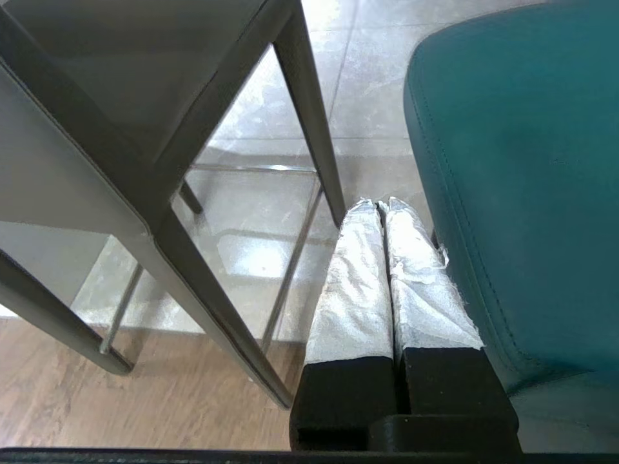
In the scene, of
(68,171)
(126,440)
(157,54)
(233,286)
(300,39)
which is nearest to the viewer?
(68,171)

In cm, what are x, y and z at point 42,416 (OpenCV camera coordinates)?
(-53.5, 37.2, 88.5)

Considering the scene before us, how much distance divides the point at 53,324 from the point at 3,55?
569 mm

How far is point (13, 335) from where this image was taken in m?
1.023

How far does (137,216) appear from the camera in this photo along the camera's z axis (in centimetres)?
35.6

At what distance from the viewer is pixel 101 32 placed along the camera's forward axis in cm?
53.2

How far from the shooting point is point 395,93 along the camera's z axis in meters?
1.317

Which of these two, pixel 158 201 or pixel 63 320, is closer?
pixel 158 201

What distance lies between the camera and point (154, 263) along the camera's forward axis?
1.373 feet

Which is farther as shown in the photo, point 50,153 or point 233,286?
point 233,286

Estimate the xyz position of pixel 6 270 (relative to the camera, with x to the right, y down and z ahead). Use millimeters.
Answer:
(-412, 54, 608)

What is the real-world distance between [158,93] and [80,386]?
741 millimetres

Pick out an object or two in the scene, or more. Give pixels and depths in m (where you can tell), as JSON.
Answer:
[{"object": "grey stool", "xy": [26, 129], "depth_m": 0.285}, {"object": "teal stool", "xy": [574, 193]}]

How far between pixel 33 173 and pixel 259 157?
3.073ft

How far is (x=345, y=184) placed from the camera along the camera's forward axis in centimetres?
111.6

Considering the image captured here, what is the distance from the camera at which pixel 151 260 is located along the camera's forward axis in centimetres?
41.4

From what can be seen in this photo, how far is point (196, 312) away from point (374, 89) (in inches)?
42.14

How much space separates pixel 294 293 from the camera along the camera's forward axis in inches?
37.17
